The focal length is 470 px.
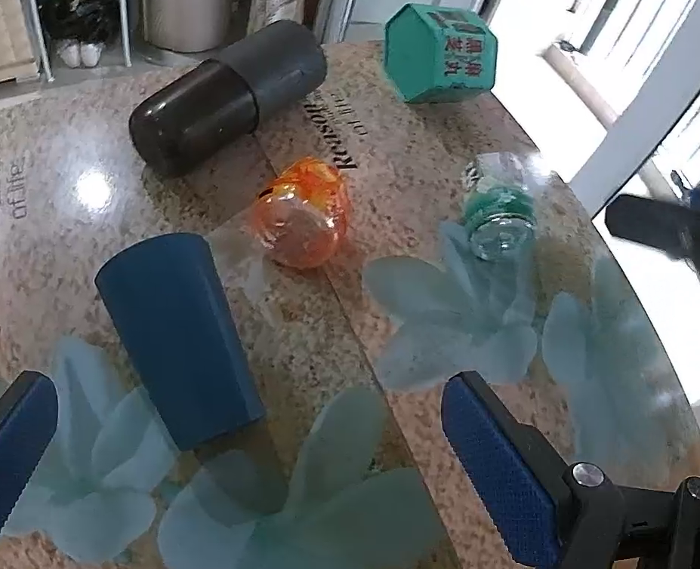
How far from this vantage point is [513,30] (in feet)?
6.850

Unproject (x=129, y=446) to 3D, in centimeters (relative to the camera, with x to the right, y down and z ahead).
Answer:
(-13.3, 10.5, 25.4)

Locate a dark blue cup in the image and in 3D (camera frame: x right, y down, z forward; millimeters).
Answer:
[180, 339], at (-90, 30, 235)

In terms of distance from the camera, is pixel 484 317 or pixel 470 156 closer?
pixel 484 317

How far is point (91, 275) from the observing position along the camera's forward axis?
0.970 feet

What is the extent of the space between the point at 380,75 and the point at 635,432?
46.5 cm

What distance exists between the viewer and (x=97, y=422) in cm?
25.4

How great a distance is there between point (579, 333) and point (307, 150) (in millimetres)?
306

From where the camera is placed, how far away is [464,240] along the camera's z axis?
40.7 centimetres

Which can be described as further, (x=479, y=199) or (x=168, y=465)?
(x=479, y=199)

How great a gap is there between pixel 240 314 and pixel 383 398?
0.117m

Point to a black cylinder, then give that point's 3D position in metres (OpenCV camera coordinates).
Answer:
(226, 96), at (-0.092, -0.144, 0.325)

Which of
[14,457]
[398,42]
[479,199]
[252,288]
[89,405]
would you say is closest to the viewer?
[14,457]

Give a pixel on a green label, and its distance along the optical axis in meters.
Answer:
(496, 207), 0.362 meters

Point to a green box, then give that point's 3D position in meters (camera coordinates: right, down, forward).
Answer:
(441, 52), at (0.098, -0.221, 0.407)

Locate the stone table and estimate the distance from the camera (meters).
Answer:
(26, 270), 0.281 meters

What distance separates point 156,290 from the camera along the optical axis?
0.236 m

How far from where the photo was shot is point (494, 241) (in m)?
0.381

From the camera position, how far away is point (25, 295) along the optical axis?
273 mm

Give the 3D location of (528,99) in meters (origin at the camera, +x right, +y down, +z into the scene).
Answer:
(0.928, -0.884, 2.069)

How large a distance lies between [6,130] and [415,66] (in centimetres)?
41.6

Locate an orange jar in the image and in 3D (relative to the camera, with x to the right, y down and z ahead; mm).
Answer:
(301,224), at (-32, -40, 306)

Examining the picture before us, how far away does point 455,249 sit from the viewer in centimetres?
39.9
